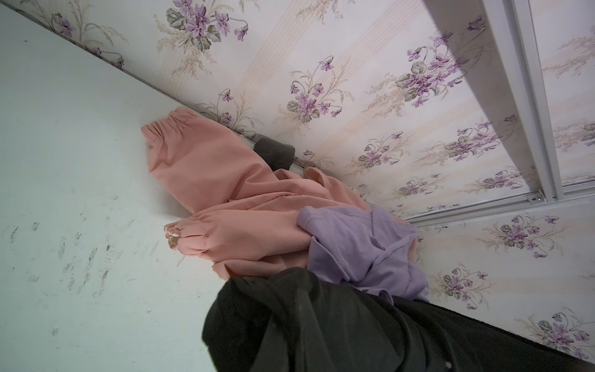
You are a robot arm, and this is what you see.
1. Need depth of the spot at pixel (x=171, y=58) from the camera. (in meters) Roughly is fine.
Approximately 0.32 meters.
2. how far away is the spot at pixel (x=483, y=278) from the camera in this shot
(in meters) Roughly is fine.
Approximately 0.64 meters.
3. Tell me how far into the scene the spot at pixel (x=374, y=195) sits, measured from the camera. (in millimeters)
Approximately 687 millimeters.
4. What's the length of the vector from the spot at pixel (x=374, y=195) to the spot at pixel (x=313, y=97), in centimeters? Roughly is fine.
Approximately 42 centimeters.
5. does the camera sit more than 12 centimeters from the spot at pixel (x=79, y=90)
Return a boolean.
True
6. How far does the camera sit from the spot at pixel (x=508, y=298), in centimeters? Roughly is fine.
Approximately 59 centimeters.
